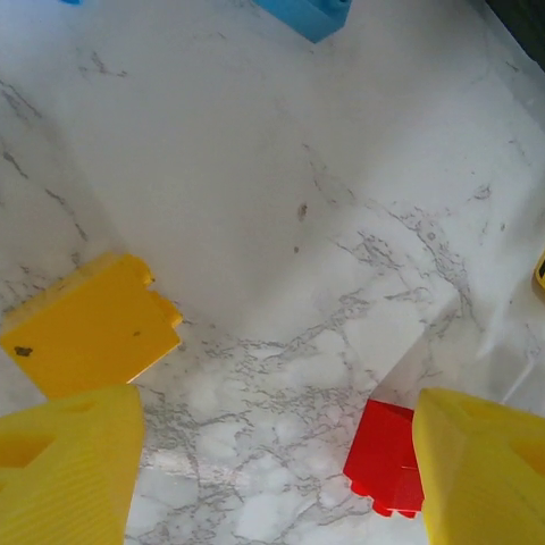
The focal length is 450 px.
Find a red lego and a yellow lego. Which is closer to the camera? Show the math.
Red lego: at (390, 460), depth ≈ 19.6 cm
Yellow lego: at (89, 335), depth ≈ 12.4 cm
Depths: 12.4 < 19.6
Answer: yellow lego
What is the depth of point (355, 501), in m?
0.22
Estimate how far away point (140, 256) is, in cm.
15.9
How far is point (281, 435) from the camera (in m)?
0.20
